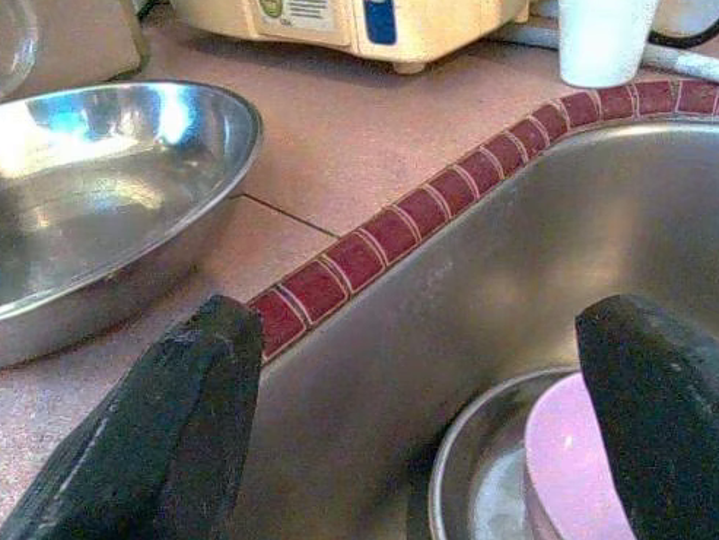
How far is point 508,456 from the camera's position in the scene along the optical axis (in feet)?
0.932

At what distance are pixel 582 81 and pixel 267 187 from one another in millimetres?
162

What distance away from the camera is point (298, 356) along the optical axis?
18.7 centimetres

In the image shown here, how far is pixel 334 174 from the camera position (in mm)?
248

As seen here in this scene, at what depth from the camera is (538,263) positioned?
0.277m

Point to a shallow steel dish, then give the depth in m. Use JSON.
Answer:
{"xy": [486, 518], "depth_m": 0.265}

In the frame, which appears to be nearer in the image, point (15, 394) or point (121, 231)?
point (15, 394)

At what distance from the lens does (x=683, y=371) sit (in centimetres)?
7.1

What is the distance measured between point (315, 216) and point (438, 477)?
13.8 centimetres

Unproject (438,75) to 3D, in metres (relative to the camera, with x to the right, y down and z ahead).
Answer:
(0.043, -0.107, 0.319)

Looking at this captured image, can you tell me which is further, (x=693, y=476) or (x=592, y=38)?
(x=592, y=38)

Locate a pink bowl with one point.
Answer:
(594,504)

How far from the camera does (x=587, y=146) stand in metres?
0.268

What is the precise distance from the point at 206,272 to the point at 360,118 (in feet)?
0.408

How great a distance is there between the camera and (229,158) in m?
0.222

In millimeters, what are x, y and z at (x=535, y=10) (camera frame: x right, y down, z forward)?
(108, -159, 356)

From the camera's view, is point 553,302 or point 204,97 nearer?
point 204,97

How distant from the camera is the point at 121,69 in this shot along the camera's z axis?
34.9cm

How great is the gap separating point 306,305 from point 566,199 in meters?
0.147
